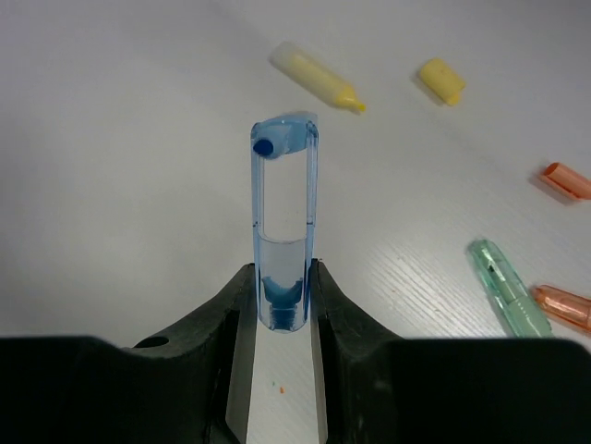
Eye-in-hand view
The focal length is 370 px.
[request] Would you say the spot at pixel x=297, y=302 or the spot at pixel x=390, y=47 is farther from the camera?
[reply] The spot at pixel x=390, y=47
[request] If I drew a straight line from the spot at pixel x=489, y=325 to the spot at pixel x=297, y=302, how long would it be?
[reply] About 213 millimeters
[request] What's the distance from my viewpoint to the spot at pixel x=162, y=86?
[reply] About 340 millimeters
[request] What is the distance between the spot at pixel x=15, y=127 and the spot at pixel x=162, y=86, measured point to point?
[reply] About 139 millimeters
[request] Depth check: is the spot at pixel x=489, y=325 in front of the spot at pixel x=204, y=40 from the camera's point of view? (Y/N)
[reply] Y
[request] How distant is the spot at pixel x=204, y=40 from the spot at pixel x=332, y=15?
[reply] About 129 millimeters
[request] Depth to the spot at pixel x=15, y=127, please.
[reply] About 331 millimeters
